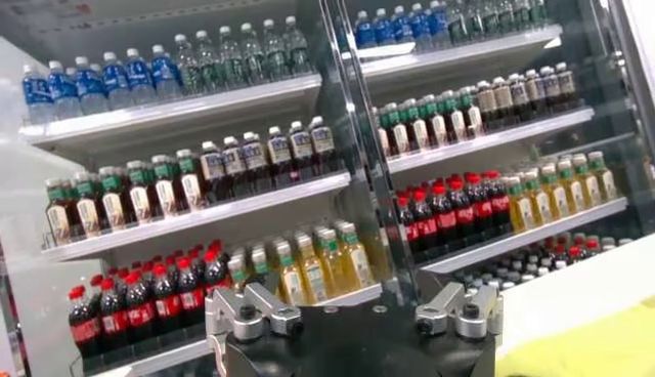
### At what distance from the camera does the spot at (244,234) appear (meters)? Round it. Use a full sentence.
The camera sees the spot at (244,234) at a depth of 1.28 m.

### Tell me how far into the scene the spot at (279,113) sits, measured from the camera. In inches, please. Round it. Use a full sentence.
The estimated depth of the spot at (279,113) from the camera is 53 in.

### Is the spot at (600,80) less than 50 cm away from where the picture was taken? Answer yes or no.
No

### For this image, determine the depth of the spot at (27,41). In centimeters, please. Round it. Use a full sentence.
From the viewpoint of this photo, the spot at (27,41) is 114 cm away.

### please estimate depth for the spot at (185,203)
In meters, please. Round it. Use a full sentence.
From the viewpoint of this photo, the spot at (185,203) is 1.00 m away.

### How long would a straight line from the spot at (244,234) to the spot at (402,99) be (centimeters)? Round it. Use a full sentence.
The distance separating the spot at (244,234) and the spot at (402,99) is roughly 87 cm.

